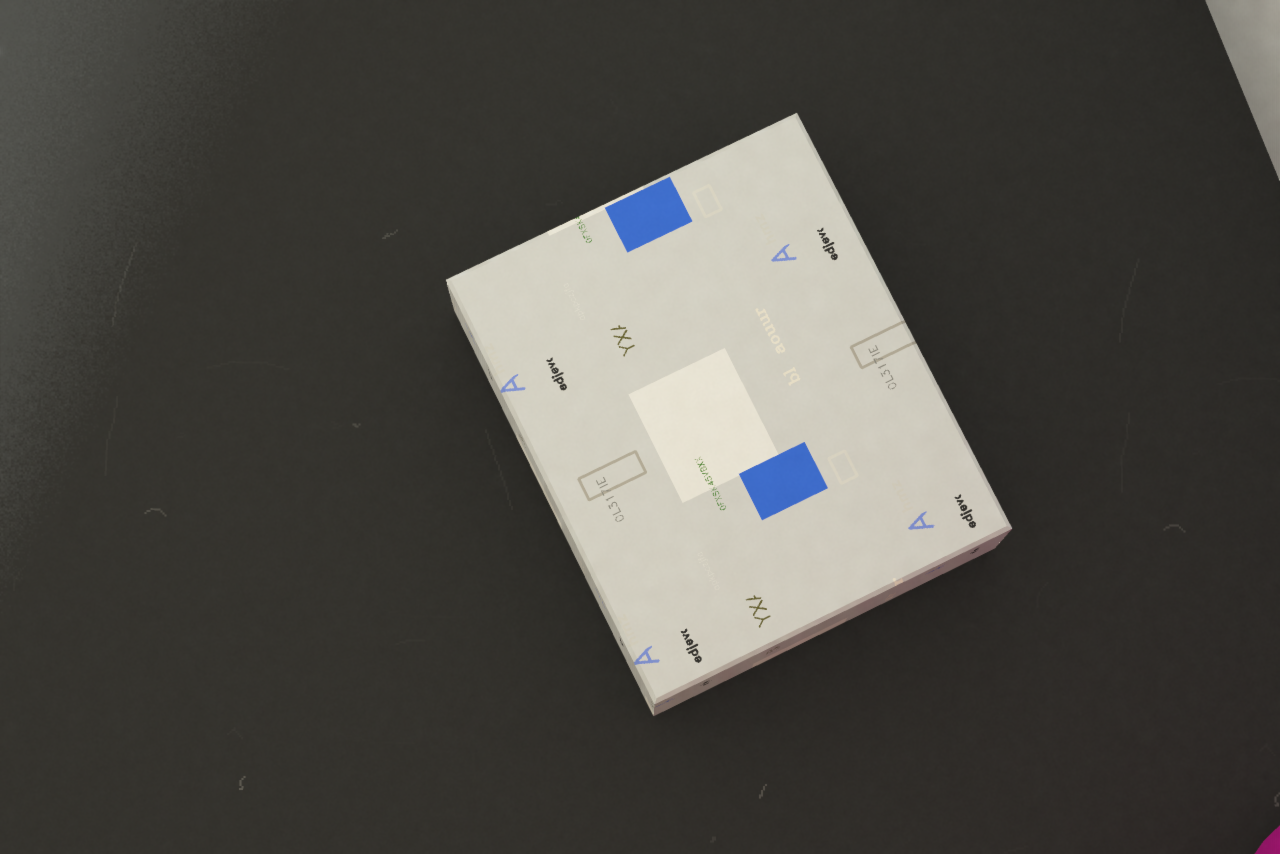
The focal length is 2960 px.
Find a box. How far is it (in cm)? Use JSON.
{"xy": [727, 413], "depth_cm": 53.3}
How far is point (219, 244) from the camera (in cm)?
56.7
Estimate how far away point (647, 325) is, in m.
0.54
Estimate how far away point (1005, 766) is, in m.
0.55
